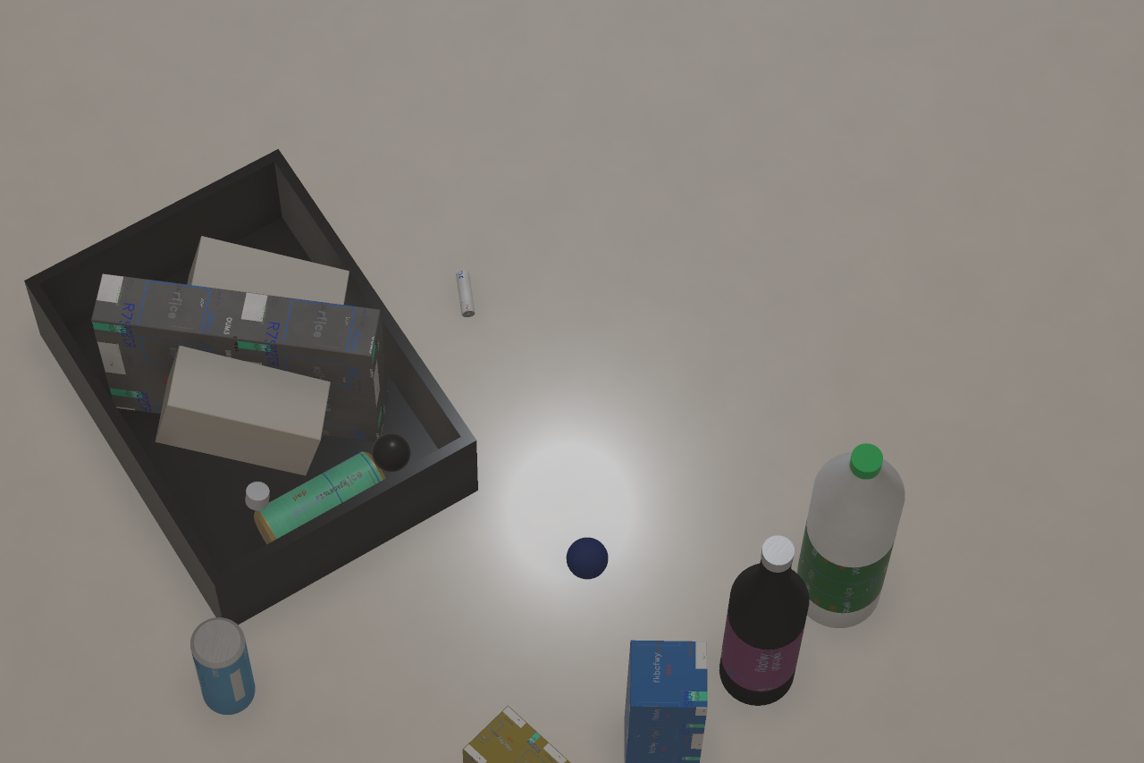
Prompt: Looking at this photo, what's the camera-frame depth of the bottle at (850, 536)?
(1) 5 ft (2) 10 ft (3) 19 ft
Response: 2

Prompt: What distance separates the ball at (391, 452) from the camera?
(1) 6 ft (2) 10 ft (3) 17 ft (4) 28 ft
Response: 2

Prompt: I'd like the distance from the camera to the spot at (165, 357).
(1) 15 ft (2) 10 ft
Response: 2

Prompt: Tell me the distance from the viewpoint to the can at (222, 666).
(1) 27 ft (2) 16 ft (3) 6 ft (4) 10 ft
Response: 4

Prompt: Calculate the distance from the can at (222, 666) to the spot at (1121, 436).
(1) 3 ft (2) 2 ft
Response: 1

